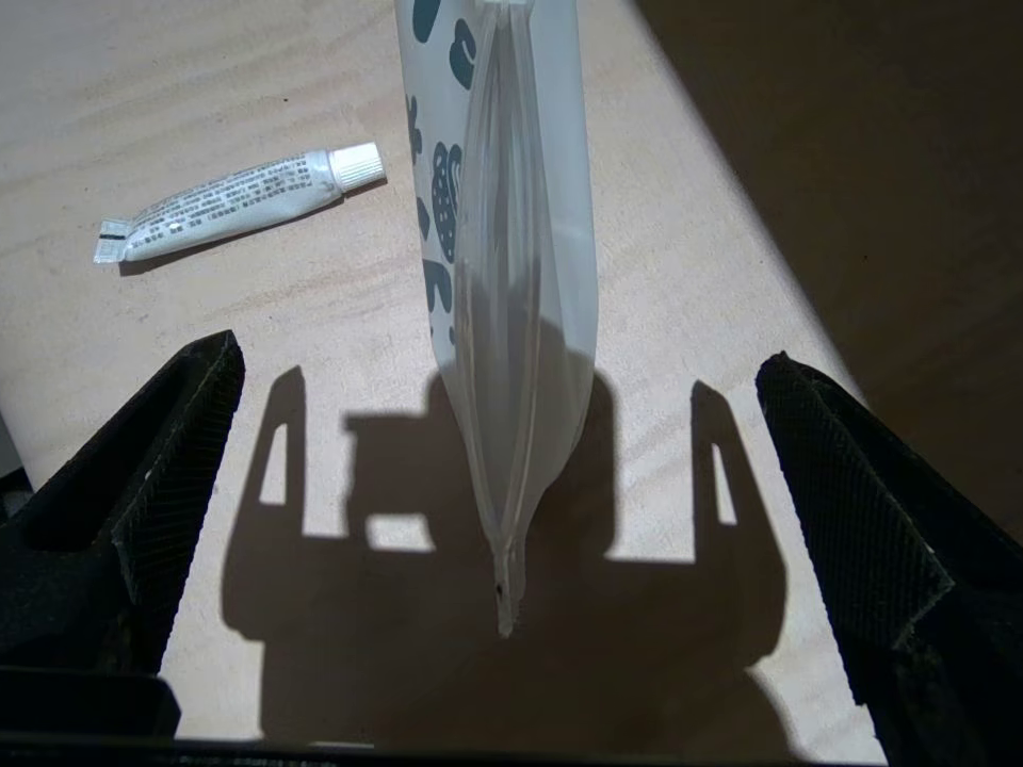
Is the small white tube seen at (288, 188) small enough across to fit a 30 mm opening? yes
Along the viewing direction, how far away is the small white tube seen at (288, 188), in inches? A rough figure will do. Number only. 7
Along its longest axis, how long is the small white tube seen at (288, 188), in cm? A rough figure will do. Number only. 8
